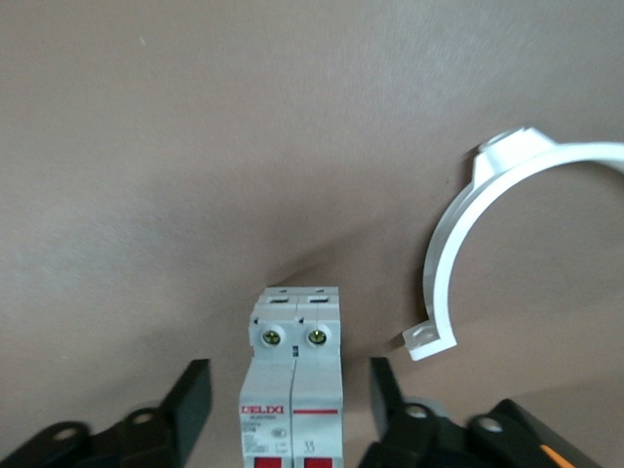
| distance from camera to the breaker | 5 inches. |
